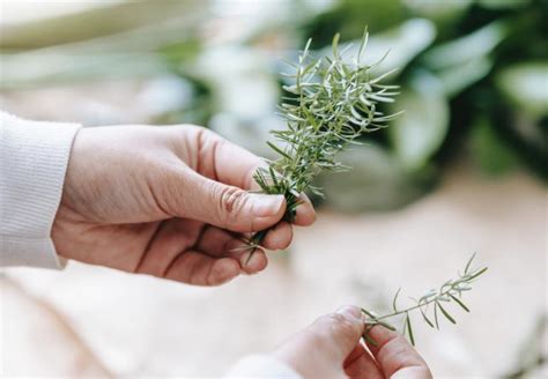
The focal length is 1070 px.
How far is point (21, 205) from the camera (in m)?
0.64
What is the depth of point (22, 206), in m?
0.64
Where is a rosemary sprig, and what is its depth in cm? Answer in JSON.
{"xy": [320, 121], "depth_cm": 55.6}
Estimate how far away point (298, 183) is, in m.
0.57
